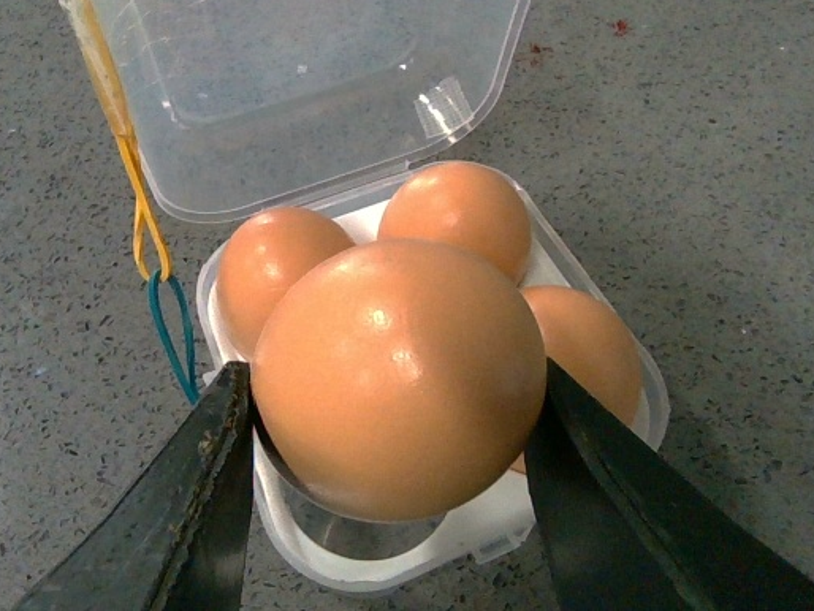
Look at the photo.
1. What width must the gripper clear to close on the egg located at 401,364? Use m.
0.040 m
